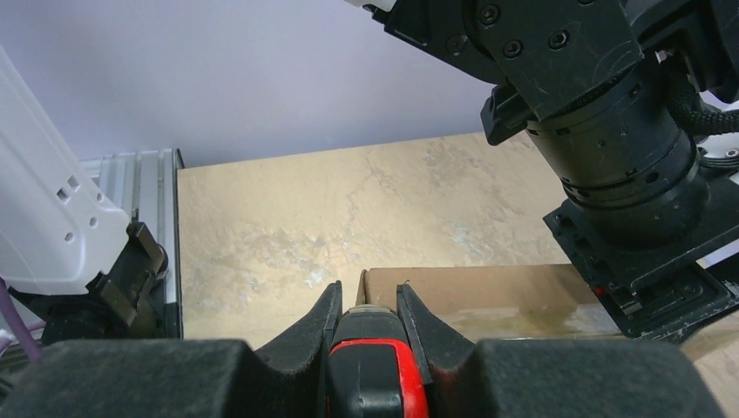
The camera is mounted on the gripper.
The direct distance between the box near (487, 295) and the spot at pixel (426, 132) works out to 0.499 m.
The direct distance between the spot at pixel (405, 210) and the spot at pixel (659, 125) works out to 0.401 m.
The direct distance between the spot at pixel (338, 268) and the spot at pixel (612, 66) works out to 0.383 m.
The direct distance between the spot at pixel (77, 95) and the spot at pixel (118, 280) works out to 0.333 m.
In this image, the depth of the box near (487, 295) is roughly 0.254 m.
